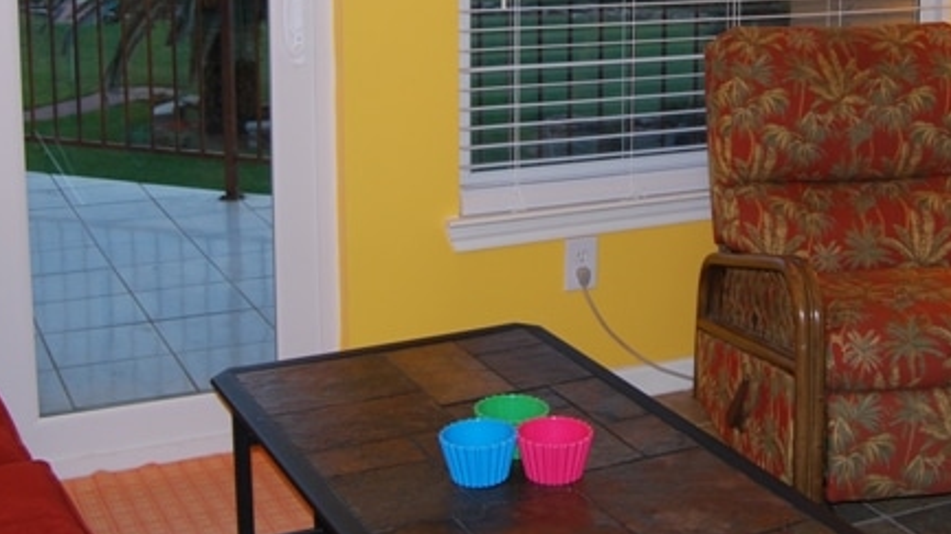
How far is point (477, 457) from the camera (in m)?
2.332
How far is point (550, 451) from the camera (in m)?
2.346
